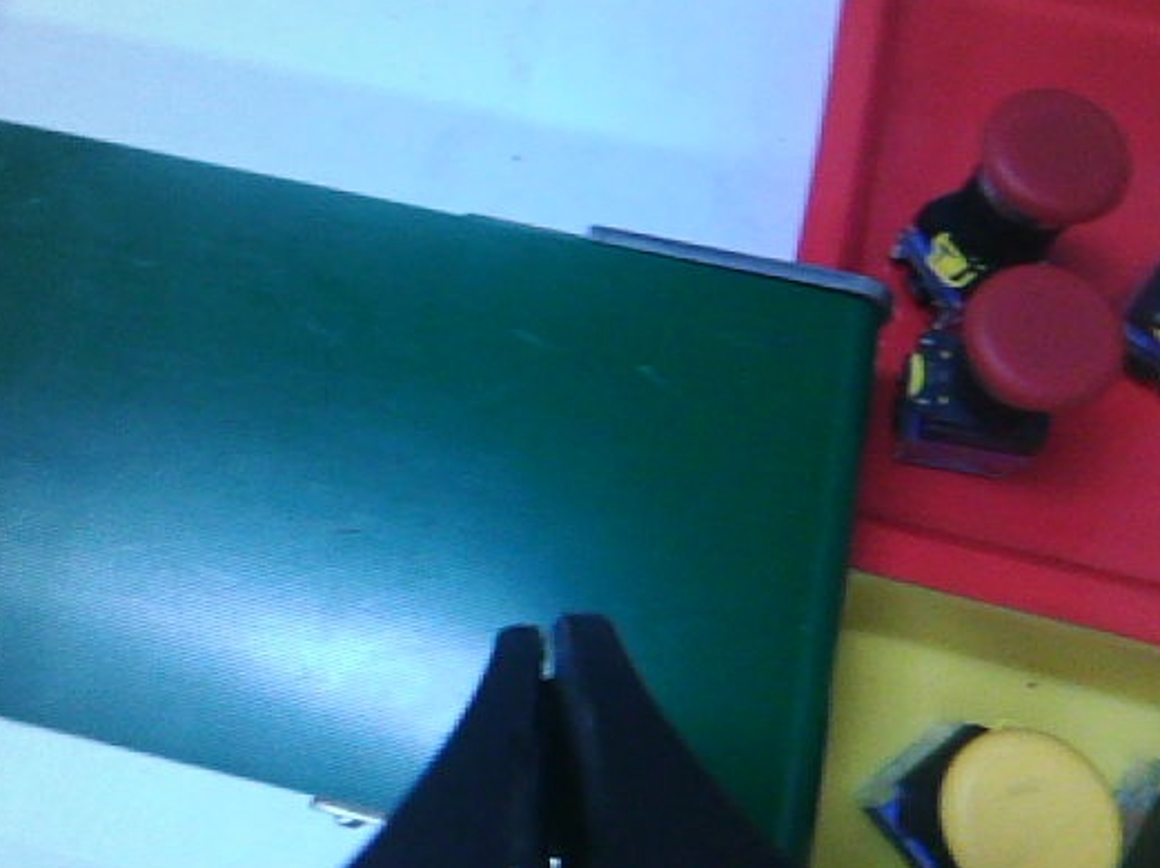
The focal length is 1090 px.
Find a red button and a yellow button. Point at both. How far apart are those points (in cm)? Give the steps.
Red button: at (1038, 330), depth ≈ 26.9 cm
Yellow button: at (1029, 815), depth ≈ 23.9 cm
Difference in the image plane ≈ 10.8 cm
Depth difference = 26.9 − 23.9 = 3.0 cm
Straight-line distance = √(difference in the image plane² + depth difference²) = √(10.8² + 3.0²) = 11.2 cm
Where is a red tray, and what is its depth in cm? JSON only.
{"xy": [1132, 530], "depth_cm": 33.0}
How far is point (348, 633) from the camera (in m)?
0.26
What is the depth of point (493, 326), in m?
0.28
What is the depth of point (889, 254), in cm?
35.5
